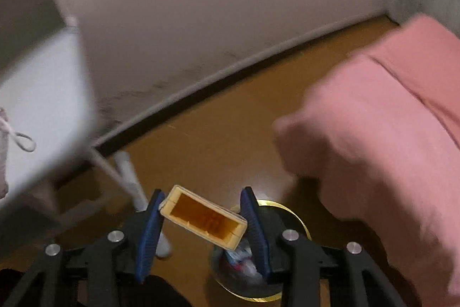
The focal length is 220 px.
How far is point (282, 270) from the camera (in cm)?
6.0
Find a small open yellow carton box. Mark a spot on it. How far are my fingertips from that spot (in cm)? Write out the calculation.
Where the fingertips would meet: at (205, 202), depth ≈ 12.9 cm
Small open yellow carton box: at (204, 220), depth ≈ 9.2 cm
Ahead = object depth − fingertip depth = 9.2 − 12.9 = -3.7 cm
Right of the fingertips ≈ -0.1 cm
Down from the fingertips ≈ -0.2 cm
Total distance = √(ahead² + right² + down²) = √((-3.7)² + (-0.1)² + (-0.2)²) = 3.7 cm
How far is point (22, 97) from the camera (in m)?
0.248
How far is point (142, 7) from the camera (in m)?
0.622
